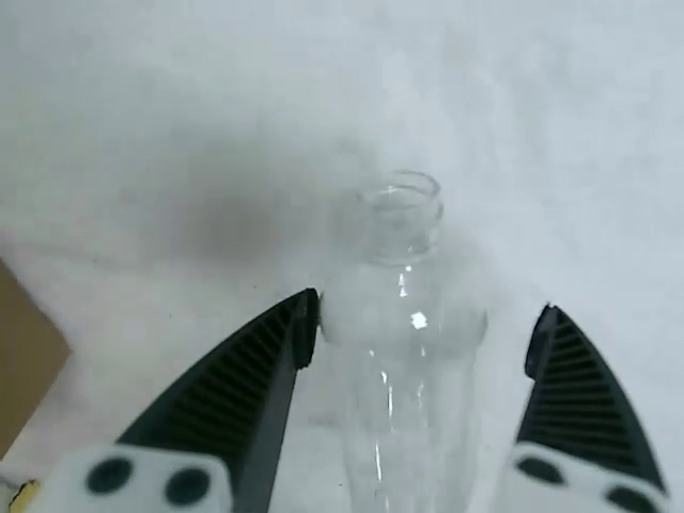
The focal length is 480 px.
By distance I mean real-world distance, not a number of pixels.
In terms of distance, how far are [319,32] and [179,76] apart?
0.112 ft

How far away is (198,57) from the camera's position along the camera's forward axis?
0.362 feet

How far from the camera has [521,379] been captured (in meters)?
0.16

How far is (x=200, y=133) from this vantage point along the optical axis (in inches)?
4.71

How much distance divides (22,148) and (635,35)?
14.9cm

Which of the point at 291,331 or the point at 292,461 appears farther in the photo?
the point at 292,461

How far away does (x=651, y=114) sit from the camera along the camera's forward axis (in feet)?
0.38

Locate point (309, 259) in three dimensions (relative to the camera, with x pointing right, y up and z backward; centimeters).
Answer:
(-1.2, -0.1, -13.8)

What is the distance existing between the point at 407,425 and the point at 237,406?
94 millimetres

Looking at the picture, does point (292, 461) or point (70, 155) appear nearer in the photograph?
point (70, 155)

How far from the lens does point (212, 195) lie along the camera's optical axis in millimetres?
128

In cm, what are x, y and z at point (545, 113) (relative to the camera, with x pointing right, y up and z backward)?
(4.7, 3.5, -11.7)

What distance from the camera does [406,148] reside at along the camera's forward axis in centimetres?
12.1

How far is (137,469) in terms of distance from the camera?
74 mm

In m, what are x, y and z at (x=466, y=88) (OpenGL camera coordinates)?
(0.027, 0.040, -0.114)

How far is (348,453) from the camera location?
184 millimetres

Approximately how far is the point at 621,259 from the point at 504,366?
0.162 feet

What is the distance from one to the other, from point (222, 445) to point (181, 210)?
6.9 centimetres

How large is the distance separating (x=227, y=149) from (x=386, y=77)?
0.141 feet

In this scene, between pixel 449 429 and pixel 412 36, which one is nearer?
pixel 412 36

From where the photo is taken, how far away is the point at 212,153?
0.401 ft
